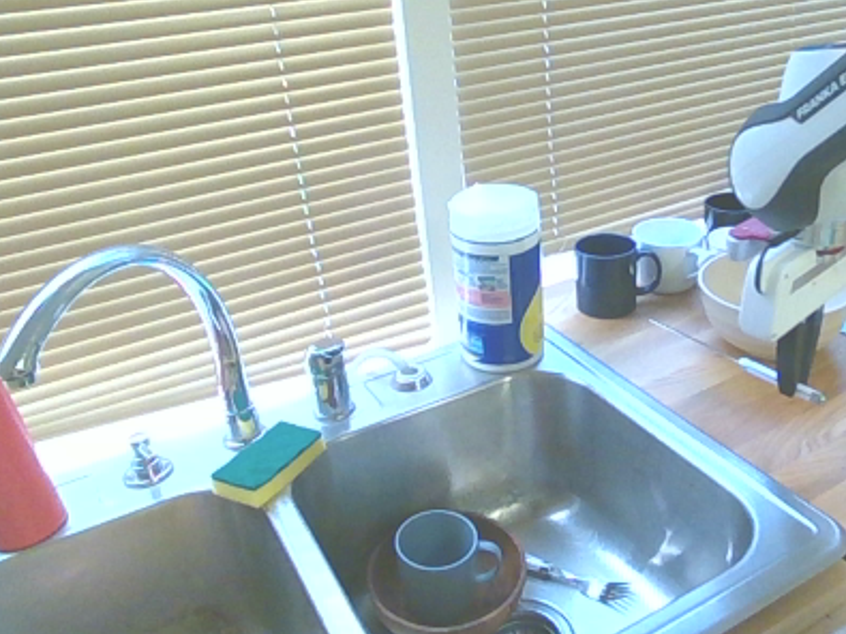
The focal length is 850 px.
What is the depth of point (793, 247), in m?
0.78
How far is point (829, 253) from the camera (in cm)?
78.3
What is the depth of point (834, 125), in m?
0.57
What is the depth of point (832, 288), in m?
0.83
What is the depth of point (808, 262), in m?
0.78
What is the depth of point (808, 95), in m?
0.59
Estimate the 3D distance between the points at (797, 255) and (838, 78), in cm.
23.4
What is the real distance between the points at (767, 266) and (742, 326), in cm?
6.1
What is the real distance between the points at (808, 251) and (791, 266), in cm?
3.2
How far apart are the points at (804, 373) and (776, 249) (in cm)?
17.3
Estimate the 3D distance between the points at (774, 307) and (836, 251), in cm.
9.2
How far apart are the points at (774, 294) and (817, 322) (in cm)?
12.8
